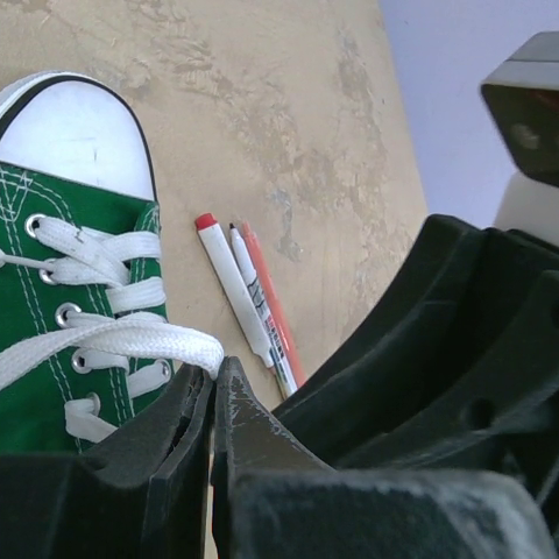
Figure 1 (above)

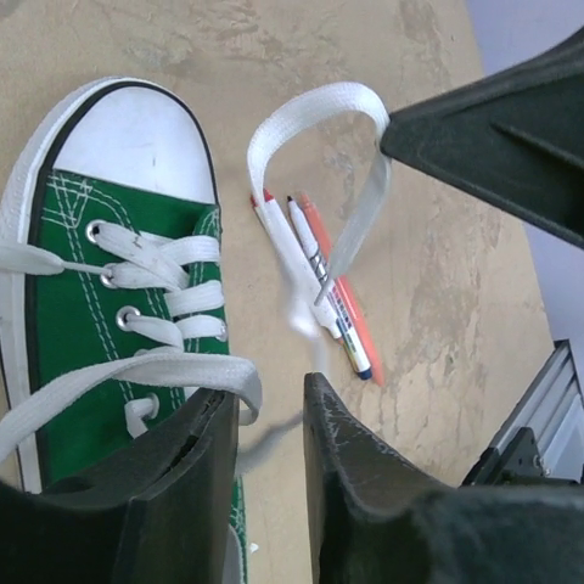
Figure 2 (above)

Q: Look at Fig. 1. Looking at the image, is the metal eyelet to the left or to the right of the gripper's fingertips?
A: left
